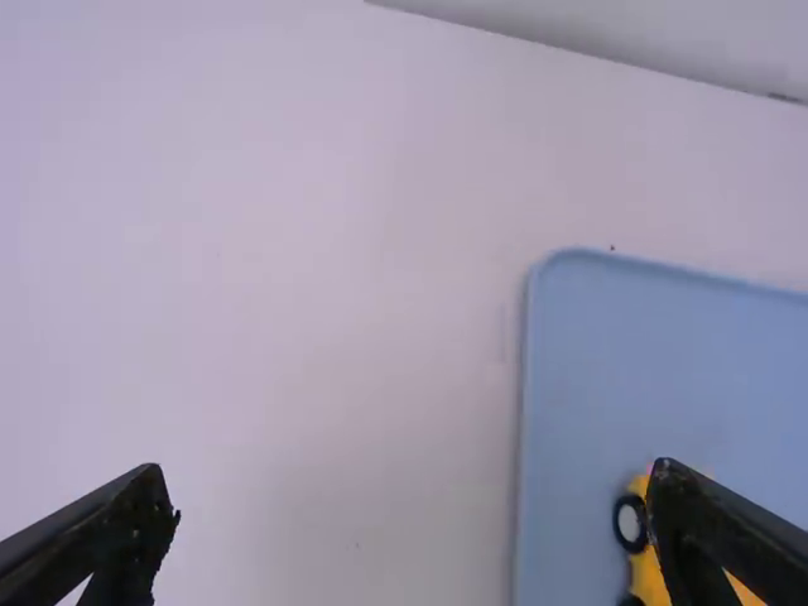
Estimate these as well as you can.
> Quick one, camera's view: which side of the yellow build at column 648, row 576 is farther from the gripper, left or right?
right
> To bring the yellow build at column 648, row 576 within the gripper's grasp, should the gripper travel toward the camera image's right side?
yes
